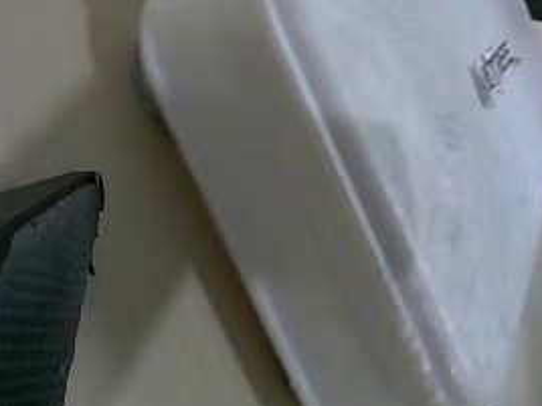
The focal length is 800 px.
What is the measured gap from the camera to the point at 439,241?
0.120 meters

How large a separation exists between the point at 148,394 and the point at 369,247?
0.036 metres

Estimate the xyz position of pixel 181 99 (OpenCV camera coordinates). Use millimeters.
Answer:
(-13, -15, 113)

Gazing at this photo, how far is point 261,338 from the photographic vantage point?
133mm

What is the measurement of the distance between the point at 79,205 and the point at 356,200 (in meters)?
0.036

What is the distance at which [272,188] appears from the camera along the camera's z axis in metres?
0.112

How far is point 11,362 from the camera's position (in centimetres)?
7.4

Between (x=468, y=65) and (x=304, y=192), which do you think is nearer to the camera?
(x=304, y=192)

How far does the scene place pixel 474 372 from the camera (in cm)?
11.7

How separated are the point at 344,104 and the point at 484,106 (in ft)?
0.229

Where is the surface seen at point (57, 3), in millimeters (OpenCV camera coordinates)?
(-31, -30, 117)

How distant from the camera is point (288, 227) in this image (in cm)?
11.3

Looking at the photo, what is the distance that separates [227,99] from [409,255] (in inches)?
1.30

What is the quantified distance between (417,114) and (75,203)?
0.198ft

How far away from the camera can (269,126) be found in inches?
4.25

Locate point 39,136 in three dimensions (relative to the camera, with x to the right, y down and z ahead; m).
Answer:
(-0.031, -0.009, 0.108)

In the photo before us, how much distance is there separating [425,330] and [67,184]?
0.170ft

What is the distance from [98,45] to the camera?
0.399ft

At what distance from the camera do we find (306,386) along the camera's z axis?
123 millimetres

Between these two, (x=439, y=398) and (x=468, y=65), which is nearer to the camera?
(x=439, y=398)
